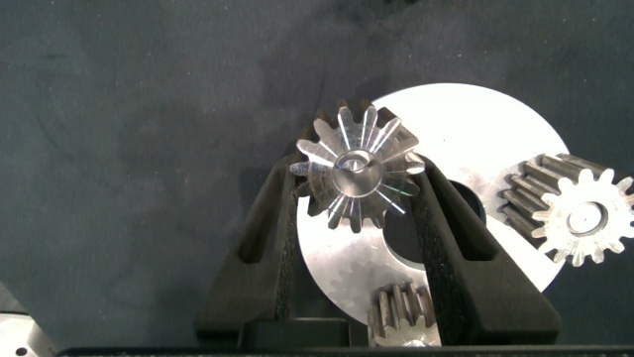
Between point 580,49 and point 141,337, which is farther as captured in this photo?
point 141,337

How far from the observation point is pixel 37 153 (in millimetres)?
172

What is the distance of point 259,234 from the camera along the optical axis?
0.280ft

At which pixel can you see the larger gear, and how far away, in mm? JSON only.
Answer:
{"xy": [353, 149], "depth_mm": 100}

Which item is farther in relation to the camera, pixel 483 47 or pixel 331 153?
pixel 483 47

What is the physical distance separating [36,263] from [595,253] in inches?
11.46

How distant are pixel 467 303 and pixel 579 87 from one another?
0.131 m

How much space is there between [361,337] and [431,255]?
0.122 metres

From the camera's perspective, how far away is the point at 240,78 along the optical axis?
0.152 metres

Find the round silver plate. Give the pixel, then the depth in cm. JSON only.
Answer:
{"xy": [475, 118], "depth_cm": 14.2}

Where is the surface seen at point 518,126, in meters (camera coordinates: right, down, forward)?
(0.088, -0.023, 0.142)

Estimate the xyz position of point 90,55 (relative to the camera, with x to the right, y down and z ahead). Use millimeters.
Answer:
(-112, -60, 155)

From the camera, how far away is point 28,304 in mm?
203

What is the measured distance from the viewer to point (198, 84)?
0.508 feet

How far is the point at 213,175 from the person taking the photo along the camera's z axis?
0.551ft

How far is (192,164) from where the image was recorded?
167 mm

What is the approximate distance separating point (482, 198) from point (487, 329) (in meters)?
0.104

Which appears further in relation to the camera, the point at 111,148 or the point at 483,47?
the point at 111,148

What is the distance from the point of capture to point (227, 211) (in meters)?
0.174
